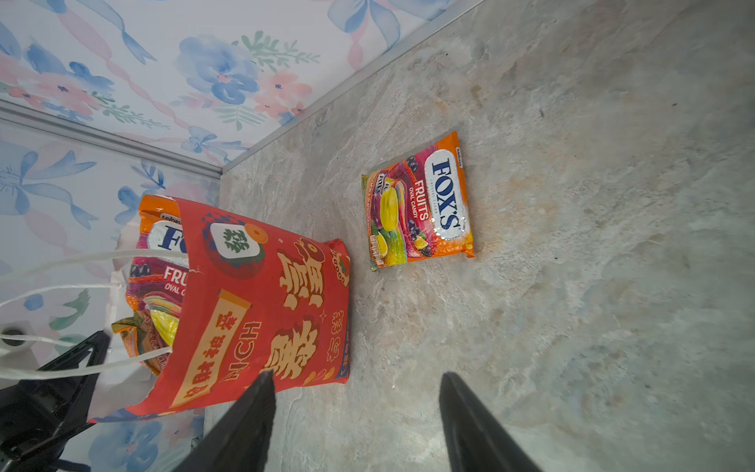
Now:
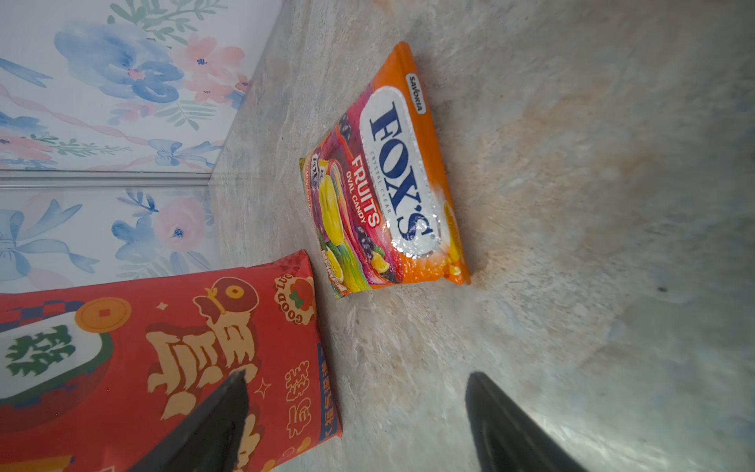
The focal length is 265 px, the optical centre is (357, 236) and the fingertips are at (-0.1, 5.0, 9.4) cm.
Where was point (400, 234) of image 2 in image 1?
[440, 225]
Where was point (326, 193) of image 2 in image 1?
[388, 198]
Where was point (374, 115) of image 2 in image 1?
[435, 161]
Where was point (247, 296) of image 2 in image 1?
[318, 253]
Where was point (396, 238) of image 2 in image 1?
[437, 227]
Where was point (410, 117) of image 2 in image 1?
[456, 168]
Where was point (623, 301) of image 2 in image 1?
[542, 264]
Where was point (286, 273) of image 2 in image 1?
[334, 249]
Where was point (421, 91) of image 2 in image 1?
[461, 157]
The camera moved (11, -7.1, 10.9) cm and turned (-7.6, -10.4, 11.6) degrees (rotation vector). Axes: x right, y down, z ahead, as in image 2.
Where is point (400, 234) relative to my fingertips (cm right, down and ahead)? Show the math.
Match in image 1: (440, 225)
Lens distortion: small
Without the rotation = (440, 225) rotated by (7.6, 10.4, -11.6) degrees = (490, 164)
Shift in x = 490 - 400 = 90 px
Pixels from centre = 490 - 357 = 133 px
Depth = (focal length * move right - pixels from centre * move ahead) / shift = (265 * 11 - 133 * 10.9) / 90 = (2915 - 1449.7) / 90 = 1465.3 / 90 = 16.3 cm
Right of the camera = (x - centre x) * depth / focal length = (400 - 357) * 16.3 / 265 = 2.6 cm
Down from the camera = (y - centre y) * depth / focal length = (234 - 236) * 16.3 / 265 = -0.1 cm
Offset = (right, down, depth) - fingertips = (2.6, -0.1, 16.3) - (-0.1, 5.0, 9.4) = (2.7, -5.1, 6.9) cm
If I closed now, would that point be between the fingertips? no
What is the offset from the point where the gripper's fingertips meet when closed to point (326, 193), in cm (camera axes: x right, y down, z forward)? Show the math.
Match in image 1: (388, 198)
Lens distortion: small
Without the rotation = (388, 198) rotated by (7.6, 10.4, -11.6) degrees = (427, 148)
Shift in x = 427 - 326 = 101 px
Pixels from centre = 427 - 357 = 70 px
Depth = (focal length * move right - pixels from centre * move ahead) / shift = (265 * 11 - 70 * 10.9) / 101 = (2915 - 763) / 101 = 2152 / 101 = 21.3 cm
Right of the camera ~ -2.5 cm
Down from the camera ~ -3.2 cm
Offset = (right, down, depth) - fingertips = (-2.5, -3.2, 21.3) - (-0.1, 5.0, 9.4) = (-2.4, -8.2, 11.9) cm
If I closed now, would that point be between the fingertips? no
